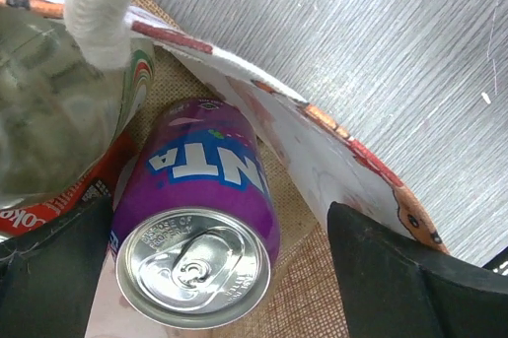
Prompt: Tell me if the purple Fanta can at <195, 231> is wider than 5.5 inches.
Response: Nope.

